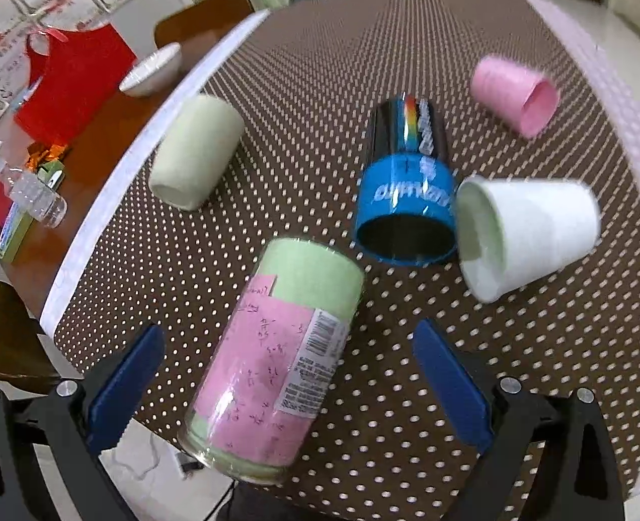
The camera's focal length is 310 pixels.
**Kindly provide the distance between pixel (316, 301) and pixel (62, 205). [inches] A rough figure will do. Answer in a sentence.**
The distance separating pixel (316, 301) and pixel (62, 205) is roughly 22 in.

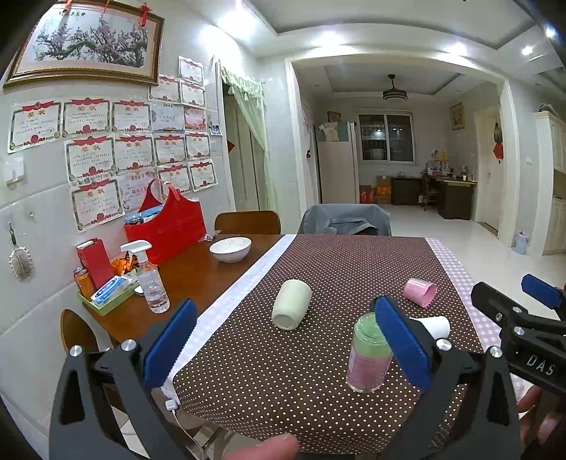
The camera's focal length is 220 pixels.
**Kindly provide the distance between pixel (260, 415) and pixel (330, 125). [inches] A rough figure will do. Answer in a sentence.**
The distance separating pixel (260, 415) and pixel (330, 125) is roughly 161 in.

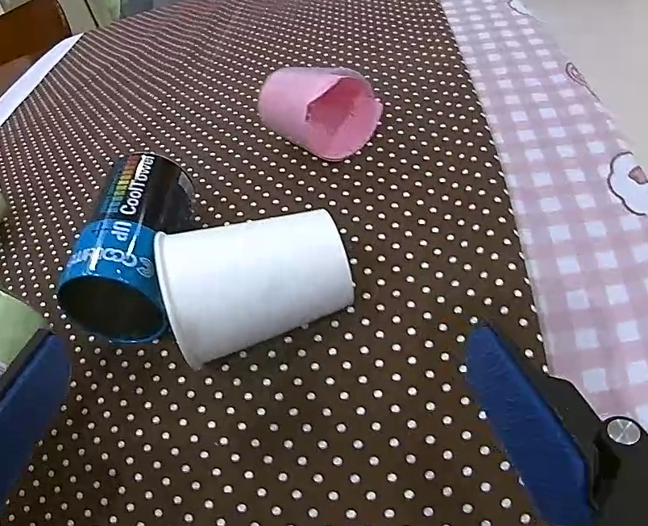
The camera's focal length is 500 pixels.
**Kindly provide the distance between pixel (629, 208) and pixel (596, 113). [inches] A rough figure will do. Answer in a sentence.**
The distance separating pixel (629, 208) and pixel (596, 113) is roughly 4 in.

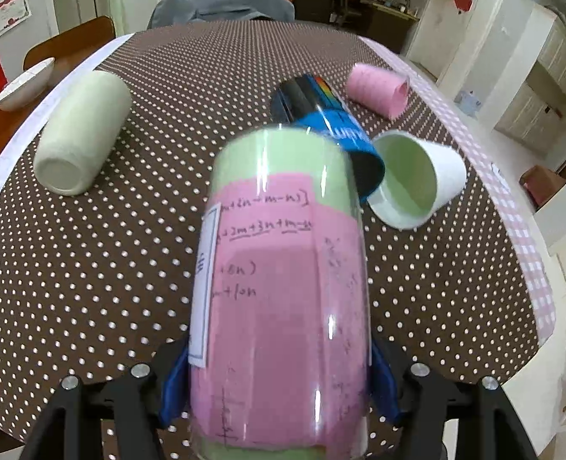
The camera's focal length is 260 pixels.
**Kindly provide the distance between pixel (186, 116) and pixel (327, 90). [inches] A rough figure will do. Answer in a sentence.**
The distance separating pixel (186, 116) and pixel (327, 90) is roughly 6 in.

